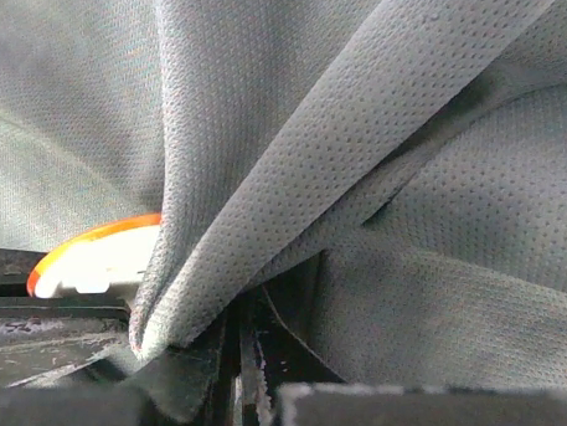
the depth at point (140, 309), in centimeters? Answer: Approximately 10.7 cm.
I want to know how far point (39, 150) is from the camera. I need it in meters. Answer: Approximately 0.169 m.
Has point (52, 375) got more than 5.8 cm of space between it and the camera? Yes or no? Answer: Yes.
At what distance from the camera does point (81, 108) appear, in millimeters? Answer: Approximately 159 mm.
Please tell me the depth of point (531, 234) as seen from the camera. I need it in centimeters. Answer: Approximately 10.8 cm.
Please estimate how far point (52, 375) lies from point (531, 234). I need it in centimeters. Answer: Approximately 10.5 cm.
